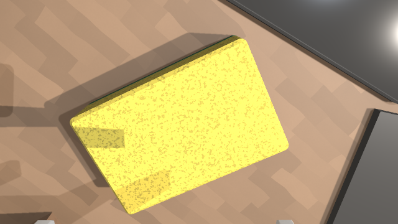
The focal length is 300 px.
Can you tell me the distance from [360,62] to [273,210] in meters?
0.120

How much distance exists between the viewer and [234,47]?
15.4 cm

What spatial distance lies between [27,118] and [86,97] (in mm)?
43

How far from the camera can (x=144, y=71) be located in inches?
7.54

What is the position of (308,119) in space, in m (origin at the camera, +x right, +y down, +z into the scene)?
(0.074, 0.005, 0.203)

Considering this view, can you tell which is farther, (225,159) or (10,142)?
(10,142)

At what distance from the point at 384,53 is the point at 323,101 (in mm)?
45

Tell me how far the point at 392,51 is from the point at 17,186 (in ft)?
0.870

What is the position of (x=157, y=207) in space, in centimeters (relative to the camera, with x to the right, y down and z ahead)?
(-3.1, 7.1, 22.2)

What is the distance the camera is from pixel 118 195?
0.179m

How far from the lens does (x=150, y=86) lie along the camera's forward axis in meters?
0.159

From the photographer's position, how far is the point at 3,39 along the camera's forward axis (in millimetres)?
184

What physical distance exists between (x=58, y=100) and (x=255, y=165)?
0.460 ft

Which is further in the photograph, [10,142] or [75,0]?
[10,142]

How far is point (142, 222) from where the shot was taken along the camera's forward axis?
8.89 inches

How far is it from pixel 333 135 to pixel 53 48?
0.631 feet

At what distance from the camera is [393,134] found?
19.9 cm

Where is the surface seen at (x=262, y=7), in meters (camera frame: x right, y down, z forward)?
(0.037, -0.060, 0.173)

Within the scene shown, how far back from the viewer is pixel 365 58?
18.3 centimetres

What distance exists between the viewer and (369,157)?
20.4cm
